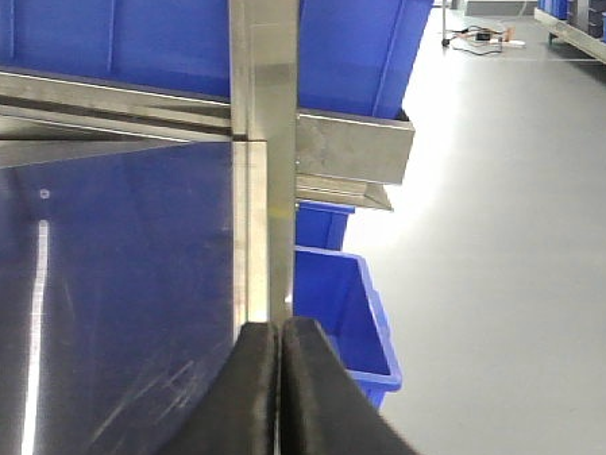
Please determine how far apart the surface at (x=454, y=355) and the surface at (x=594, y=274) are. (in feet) 2 feet
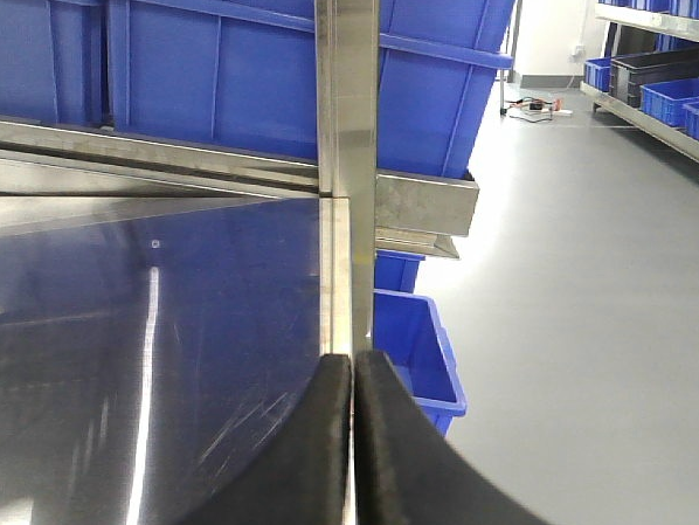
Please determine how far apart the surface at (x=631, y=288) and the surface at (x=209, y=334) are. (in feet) 7 feet
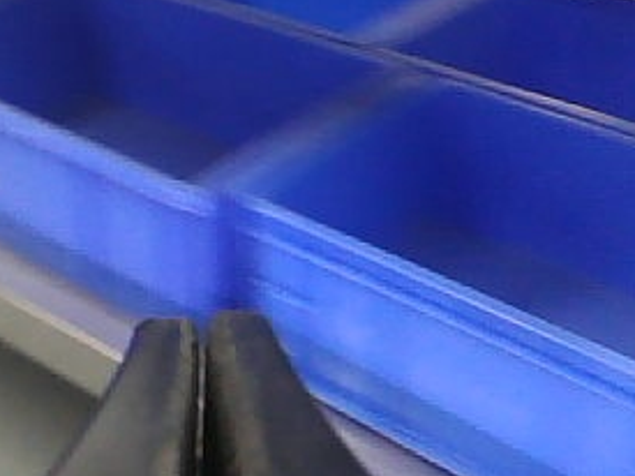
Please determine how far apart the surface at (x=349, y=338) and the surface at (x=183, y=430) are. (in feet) 3 feet
